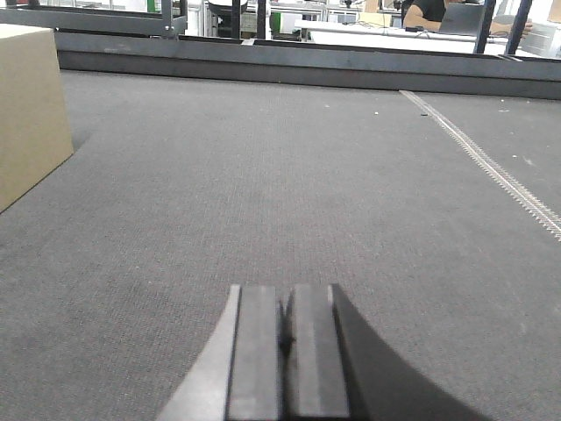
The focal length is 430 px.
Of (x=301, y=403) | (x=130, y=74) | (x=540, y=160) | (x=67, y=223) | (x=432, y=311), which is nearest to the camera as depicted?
(x=301, y=403)

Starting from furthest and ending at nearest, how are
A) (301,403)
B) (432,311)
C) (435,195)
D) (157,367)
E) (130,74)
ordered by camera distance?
(130,74), (435,195), (432,311), (157,367), (301,403)

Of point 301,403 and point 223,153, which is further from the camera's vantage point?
point 223,153

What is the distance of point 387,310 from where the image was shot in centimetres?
32.5

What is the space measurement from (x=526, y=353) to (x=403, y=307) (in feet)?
0.27

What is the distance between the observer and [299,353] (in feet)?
0.28

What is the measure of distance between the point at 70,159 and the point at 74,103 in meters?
0.26

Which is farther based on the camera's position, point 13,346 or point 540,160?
point 540,160

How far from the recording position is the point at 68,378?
0.850 feet

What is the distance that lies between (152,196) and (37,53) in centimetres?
19.1

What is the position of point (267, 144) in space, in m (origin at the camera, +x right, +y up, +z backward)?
(-0.018, 0.076, -0.634)

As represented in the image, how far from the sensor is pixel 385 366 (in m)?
0.08

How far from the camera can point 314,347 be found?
8.7cm

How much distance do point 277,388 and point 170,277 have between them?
282 mm

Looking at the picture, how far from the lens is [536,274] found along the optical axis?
14.93 inches

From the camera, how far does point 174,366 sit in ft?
0.88

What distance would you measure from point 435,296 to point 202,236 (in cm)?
20.7

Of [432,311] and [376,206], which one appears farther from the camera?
[376,206]

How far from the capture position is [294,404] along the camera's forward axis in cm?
7.5

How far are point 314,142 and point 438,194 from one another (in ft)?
0.69

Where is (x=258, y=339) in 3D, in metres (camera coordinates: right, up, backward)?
(-0.004, -0.029, -0.089)

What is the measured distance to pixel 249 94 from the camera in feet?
2.89

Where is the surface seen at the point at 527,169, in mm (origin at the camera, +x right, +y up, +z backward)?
(342, 37, -605)
